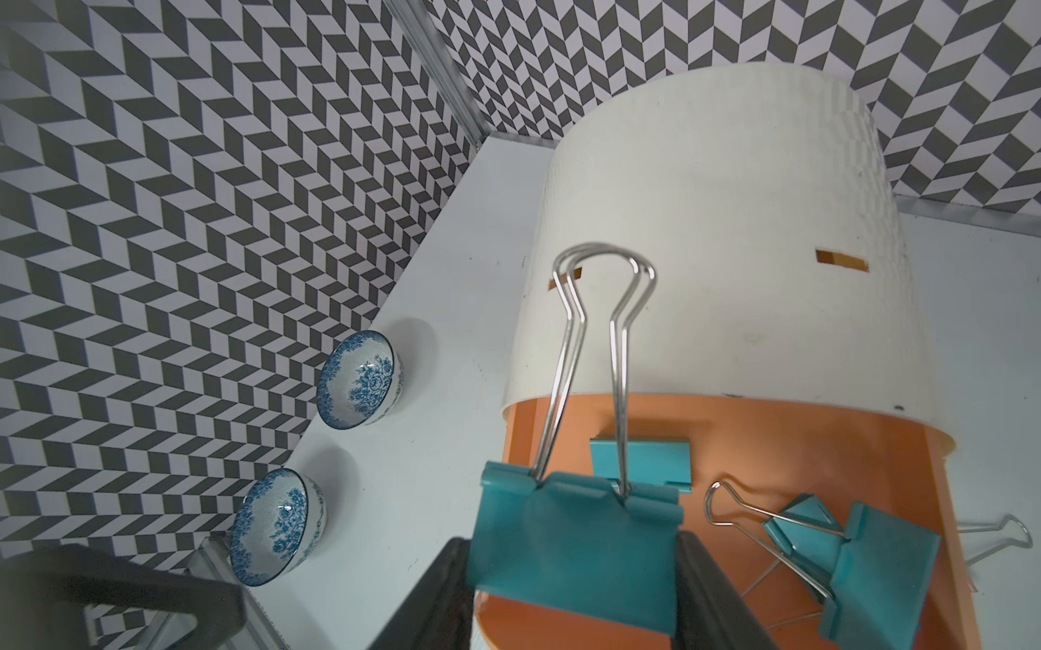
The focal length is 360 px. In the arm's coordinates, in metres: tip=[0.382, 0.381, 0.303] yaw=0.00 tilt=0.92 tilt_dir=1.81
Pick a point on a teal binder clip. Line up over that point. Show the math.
Teal binder clip: pixel (575, 551)
Where the gripper would land: (556, 546)
Offset right in the picture ≈ 0.008 m
Offset up in the picture ≈ 0.000 m
Picture right, in the arm's axes = (cos(yaw), sin(yaw)) = (cos(0.00), sin(0.00)) = (1.000, 0.000)
Picture up, in the arm's axes = (-sin(yaw), cos(yaw)) = (0.000, 1.000)
Move = offset right × picture right + offset up × picture up = 0.008 × (1.000, 0.000) + 0.000 × (0.000, 1.000) = (0.008, 0.000) m
Goal = tip + move = (0.382, 0.381) + (0.008, 0.000) = (0.390, 0.381) m
Distance to move = √(0.008² + 0.000²) = 0.008 m
Lined up already (within 0.02 m)? 0.008 < 0.02, so yes
